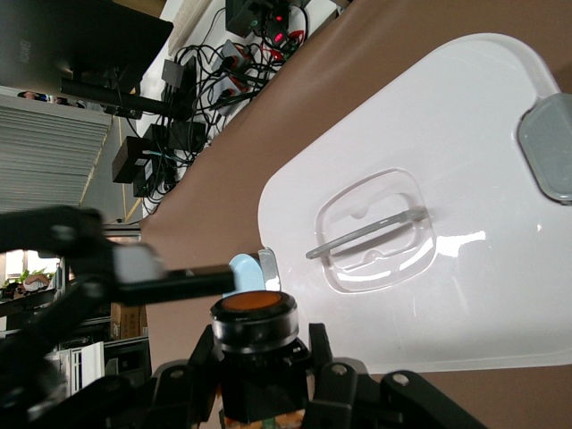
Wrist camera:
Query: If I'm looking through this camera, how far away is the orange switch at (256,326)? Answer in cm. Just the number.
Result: 12.5
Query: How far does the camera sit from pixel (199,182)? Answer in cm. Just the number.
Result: 95.7
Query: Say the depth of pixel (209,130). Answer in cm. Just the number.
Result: 93.2
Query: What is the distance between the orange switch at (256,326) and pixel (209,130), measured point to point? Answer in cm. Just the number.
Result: 87.6
